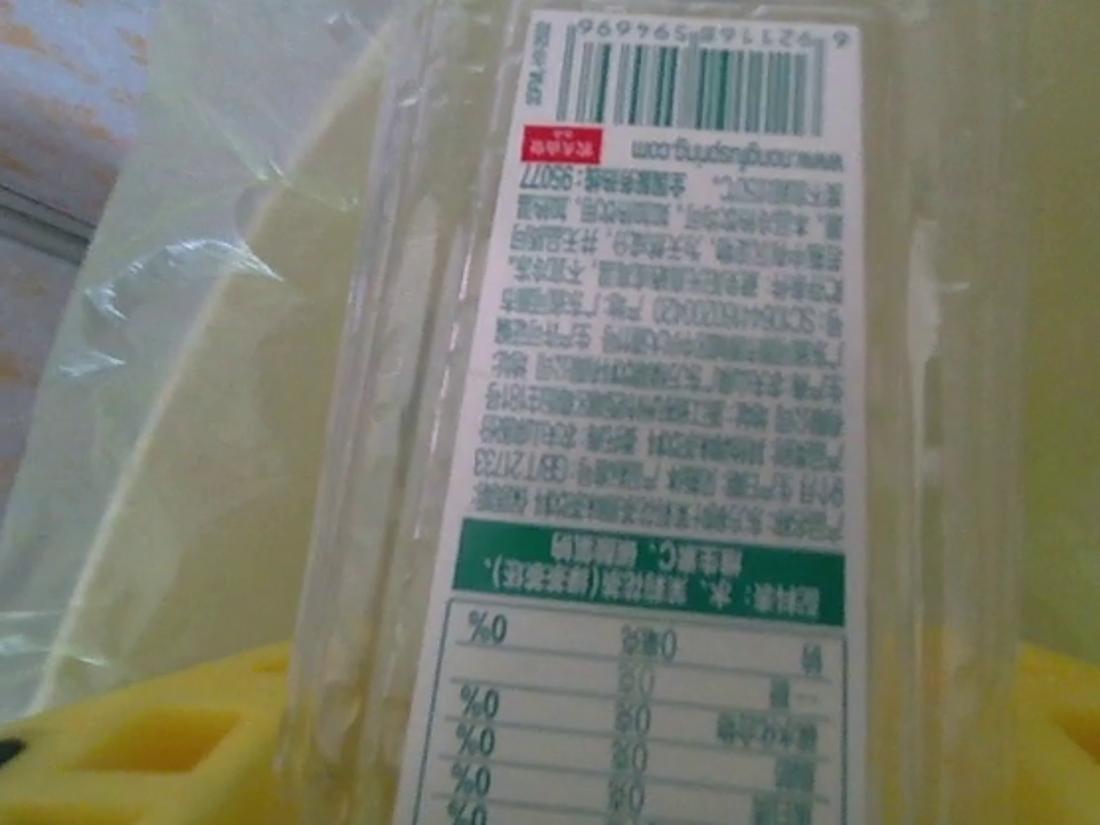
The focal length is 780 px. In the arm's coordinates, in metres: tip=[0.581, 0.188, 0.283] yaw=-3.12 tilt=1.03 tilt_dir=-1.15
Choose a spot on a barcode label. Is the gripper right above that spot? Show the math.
Barcode label: pixel (693, 86)
Going straight down, the gripper lands at: (644, 656)
Gap right in the picture: about 0.030 m
Gap up in the picture: about 0.045 m
Picture right, in the arm's axes = (cos(yaw), sin(yaw)) = (cos(-3.12), sin(-3.12)) = (-1.000, -0.022)
Picture up, in the arm's axes = (-sin(yaw), cos(yaw)) = (0.022, -1.000)
Move = gap right * picture right + gap up * picture up = 0.030 * (-1.000, -0.022) + 0.045 * (0.022, -1.000) = (-0.029, -0.046) m
Goal = tip + move = (0.581, 0.188) + (-0.029, -0.046) = (0.552, 0.142) m
Length of the move = sqrt((-0.029)^2 + (-0.046)^2) = 0.054 m
Lined up (within 0.02 m)? 0.054 >= 0.02, so no
